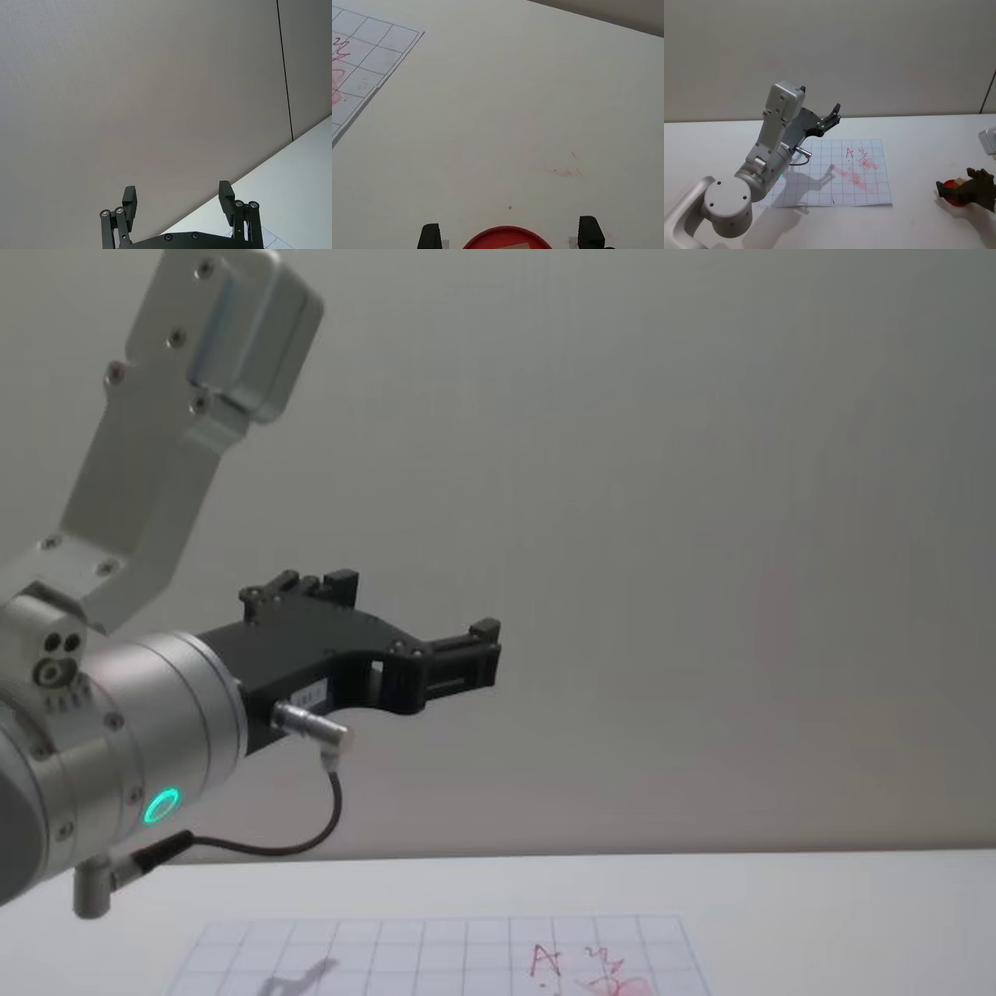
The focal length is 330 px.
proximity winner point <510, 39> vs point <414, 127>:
point <414, 127>
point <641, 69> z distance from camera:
295 mm
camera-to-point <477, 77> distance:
274 mm
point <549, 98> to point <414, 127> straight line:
108 mm
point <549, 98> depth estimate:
268 mm
